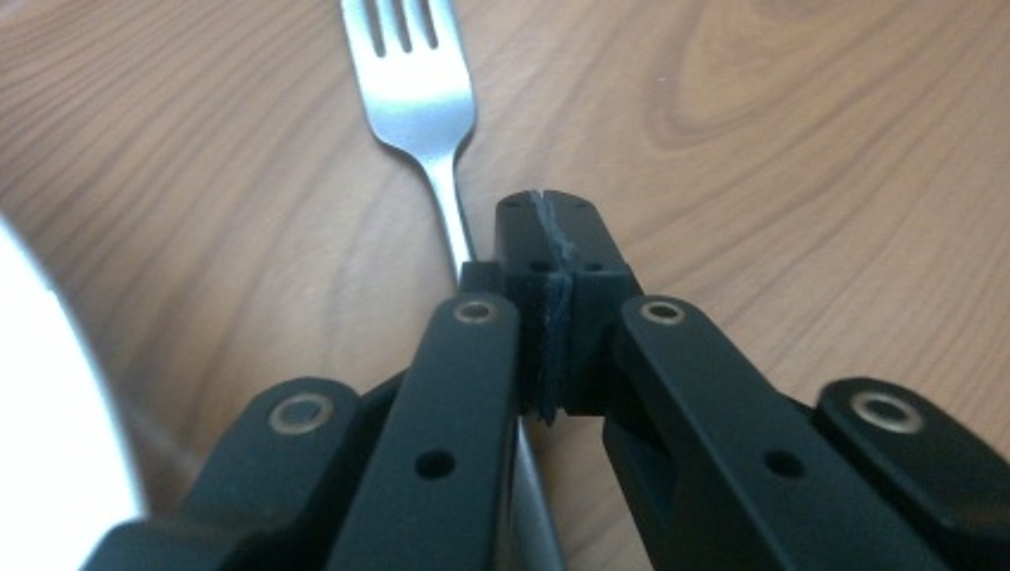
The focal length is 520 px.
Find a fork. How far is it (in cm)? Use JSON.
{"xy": [420, 113], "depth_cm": 11.2}
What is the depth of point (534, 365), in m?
0.09
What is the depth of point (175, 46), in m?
0.11
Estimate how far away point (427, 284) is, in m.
0.11
